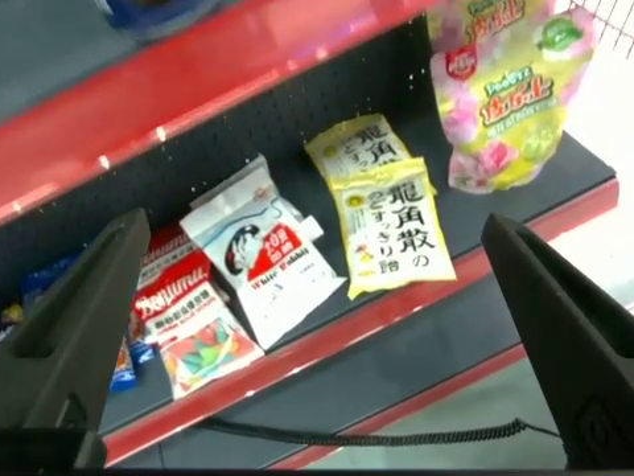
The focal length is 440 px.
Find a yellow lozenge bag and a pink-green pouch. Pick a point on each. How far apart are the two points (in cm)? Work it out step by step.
Yellow lozenge bag: at (394, 232), depth ~ 56.8 cm
Pink-green pouch: at (505, 86), depth ~ 48.5 cm
Gap in the image plane ~ 19.0 cm
Depth gap = 56.8 - 48.5 = 8.3 cm
Straight-line distance = sqrt(gap in the image plane**2 + depth gap**2) = sqrt(19.0**2 + 8.3**2) = 20.7 cm
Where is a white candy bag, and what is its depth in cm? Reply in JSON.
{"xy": [260, 258], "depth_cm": 58.0}
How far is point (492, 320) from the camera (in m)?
0.898
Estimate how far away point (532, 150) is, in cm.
54.6
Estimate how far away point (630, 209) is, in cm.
97.9
